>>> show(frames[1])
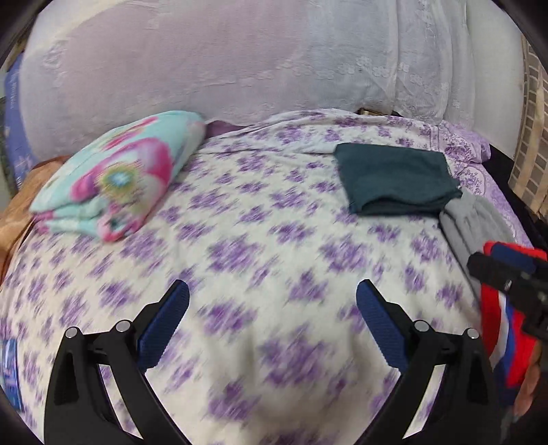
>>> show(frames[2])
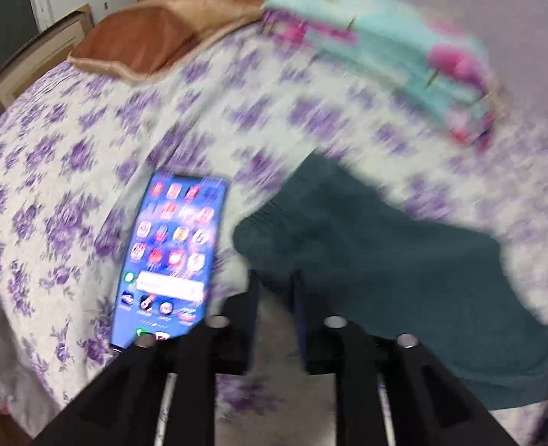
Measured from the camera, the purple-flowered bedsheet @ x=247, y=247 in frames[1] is 30.0 cm away.
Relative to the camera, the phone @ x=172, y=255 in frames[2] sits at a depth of 16.5 cm.
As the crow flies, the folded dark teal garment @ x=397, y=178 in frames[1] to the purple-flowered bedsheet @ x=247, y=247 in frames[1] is 32.4 cm.
